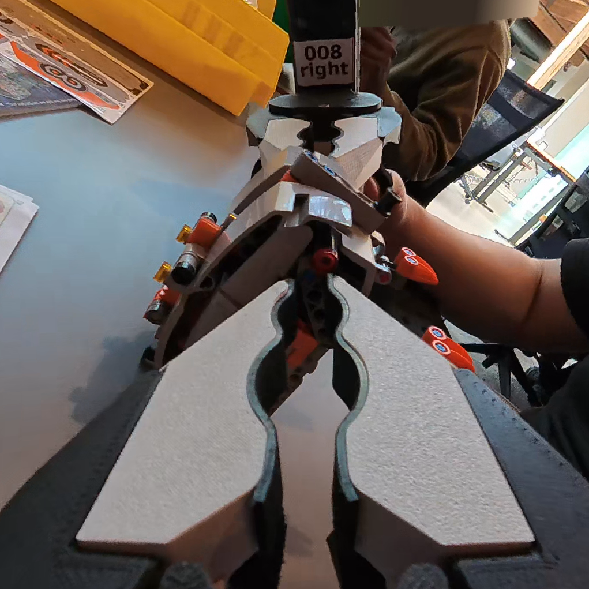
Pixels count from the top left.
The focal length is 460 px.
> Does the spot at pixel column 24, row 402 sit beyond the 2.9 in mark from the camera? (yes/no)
yes
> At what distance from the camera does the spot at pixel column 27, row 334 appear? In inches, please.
7.7
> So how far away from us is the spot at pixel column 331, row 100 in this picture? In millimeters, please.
303
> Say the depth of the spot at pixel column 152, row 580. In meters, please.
0.060
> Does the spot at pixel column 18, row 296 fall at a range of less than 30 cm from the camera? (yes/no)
yes
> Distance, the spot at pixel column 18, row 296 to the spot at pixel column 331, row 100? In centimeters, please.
21.2
